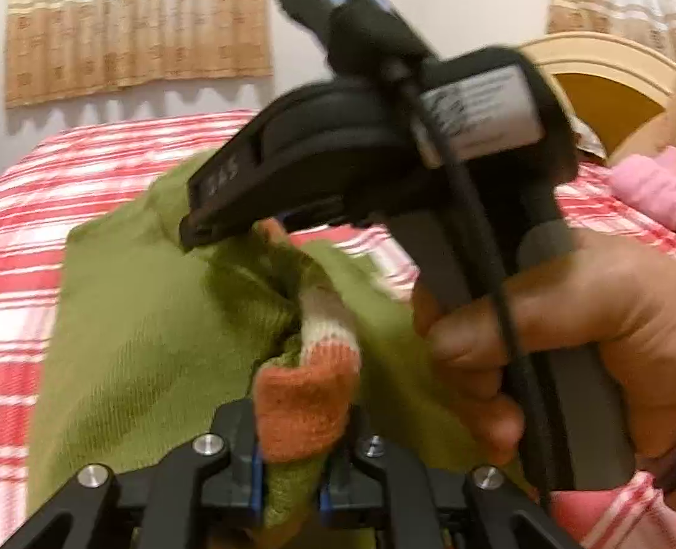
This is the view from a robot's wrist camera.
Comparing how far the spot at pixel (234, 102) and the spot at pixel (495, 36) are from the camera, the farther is the spot at pixel (234, 102).
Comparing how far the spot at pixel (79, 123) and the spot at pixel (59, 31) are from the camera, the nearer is the spot at pixel (59, 31).
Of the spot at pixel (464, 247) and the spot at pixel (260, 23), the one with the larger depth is the spot at pixel (260, 23).
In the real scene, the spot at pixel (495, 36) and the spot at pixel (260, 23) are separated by 1.24 metres, point to point.
